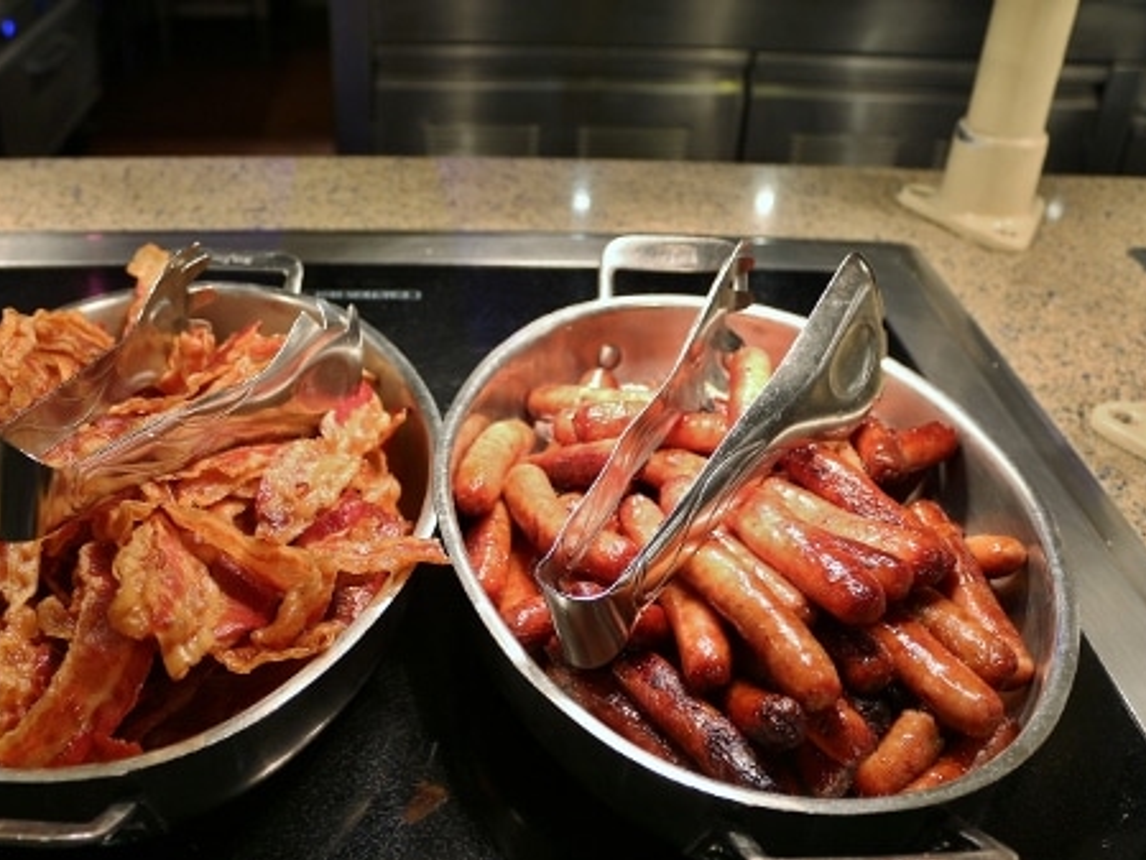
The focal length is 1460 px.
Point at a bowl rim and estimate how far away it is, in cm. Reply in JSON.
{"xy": [705, 784], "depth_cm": 59.1}
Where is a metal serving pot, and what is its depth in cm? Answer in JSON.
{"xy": [726, 805], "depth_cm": 58.9}
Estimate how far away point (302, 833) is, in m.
0.694
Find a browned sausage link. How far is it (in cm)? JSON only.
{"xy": [749, 613], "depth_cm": 65.3}
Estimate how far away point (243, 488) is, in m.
0.730
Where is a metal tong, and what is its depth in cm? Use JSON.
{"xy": [749, 445], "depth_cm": 67.0}
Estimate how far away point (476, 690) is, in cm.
75.7
